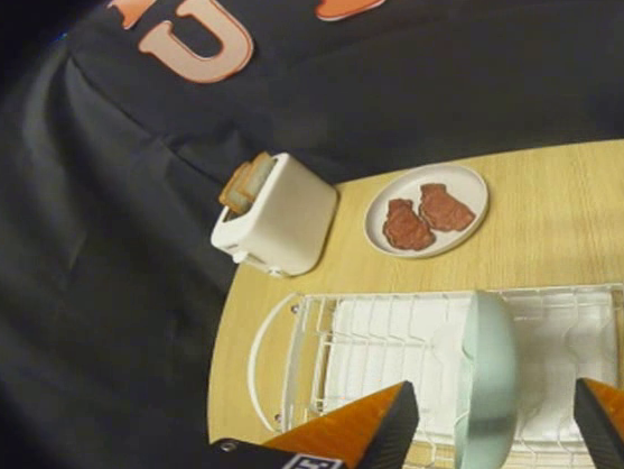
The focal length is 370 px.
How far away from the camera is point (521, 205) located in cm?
42.8

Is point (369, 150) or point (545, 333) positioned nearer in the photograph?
point (545, 333)

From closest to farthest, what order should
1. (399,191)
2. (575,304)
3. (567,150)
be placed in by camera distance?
(575,304)
(567,150)
(399,191)

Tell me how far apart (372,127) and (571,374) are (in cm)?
53.9

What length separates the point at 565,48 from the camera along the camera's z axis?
346 mm

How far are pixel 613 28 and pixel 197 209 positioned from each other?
1.012 metres

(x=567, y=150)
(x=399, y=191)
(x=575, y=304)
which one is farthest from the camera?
(x=399, y=191)

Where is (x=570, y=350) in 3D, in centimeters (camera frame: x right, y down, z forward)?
(25.4, 14.0, 28.7)

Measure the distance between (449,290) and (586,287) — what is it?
17.7 centimetres

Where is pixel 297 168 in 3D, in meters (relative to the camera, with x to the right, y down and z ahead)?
(-0.030, -0.125, 0.627)

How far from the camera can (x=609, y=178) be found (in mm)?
353

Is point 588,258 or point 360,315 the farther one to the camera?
point 360,315

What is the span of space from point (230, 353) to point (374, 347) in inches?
14.03

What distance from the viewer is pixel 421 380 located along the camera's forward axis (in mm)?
392

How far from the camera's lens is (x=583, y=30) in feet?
1.021

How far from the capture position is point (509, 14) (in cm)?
34.7

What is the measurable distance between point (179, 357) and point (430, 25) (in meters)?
1.070

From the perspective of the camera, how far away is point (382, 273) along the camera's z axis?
0.530 meters

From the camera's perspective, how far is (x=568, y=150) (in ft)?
1.376

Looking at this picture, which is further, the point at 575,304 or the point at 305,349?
the point at 305,349

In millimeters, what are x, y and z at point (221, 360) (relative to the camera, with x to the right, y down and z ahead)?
(-208, 275, 706)

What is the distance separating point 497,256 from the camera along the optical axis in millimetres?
414

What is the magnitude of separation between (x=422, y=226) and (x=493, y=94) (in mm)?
252
